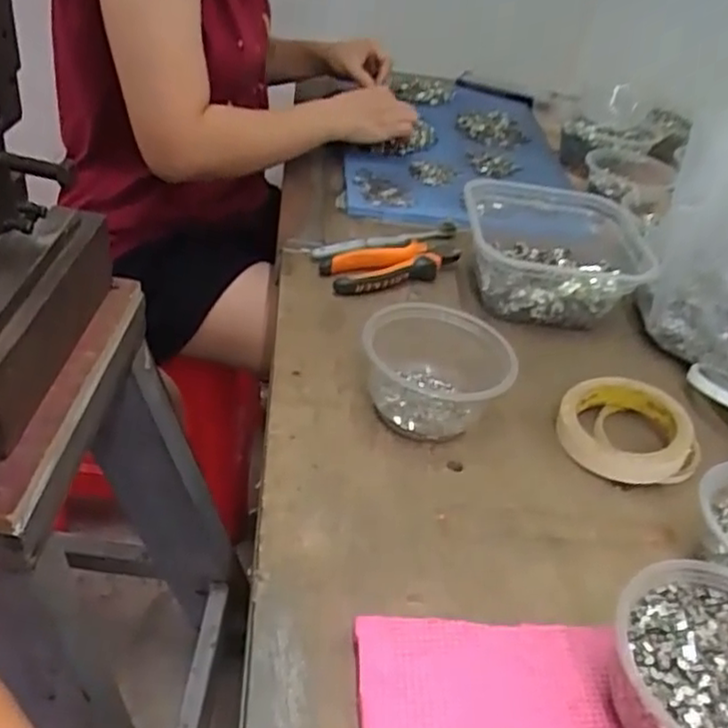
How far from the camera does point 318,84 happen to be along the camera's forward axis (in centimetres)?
106.6

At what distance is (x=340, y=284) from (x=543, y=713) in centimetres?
41.1

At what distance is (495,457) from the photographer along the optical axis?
1.746ft

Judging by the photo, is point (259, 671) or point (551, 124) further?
point (551, 124)

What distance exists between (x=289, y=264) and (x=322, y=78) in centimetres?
48.7

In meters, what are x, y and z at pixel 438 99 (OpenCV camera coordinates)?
(0.119, -0.425, 1.135)

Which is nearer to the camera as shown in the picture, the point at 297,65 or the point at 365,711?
the point at 365,711

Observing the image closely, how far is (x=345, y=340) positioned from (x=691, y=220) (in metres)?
0.327

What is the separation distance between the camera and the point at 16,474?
50.2 cm

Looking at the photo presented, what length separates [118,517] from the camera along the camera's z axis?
1.192 m

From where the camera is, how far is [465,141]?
1.018 m

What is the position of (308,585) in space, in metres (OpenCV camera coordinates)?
(-0.034, 0.134, 0.428)

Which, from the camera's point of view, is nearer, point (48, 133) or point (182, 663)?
point (48, 133)

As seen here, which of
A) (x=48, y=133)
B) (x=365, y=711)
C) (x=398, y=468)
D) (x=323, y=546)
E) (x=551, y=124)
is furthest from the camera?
(x=551, y=124)

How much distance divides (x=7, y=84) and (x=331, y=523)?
1.202ft

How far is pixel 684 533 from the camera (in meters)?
0.488

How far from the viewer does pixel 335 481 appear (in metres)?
0.495

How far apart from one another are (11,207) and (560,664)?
0.473 m

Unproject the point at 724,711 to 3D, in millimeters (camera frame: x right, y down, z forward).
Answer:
(171, 165, 336)

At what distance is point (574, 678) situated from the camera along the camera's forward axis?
0.393 meters

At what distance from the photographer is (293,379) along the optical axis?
0.570 m

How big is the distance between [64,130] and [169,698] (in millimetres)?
811

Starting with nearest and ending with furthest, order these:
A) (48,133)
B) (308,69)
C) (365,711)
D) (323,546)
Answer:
(365,711) < (323,546) < (48,133) < (308,69)
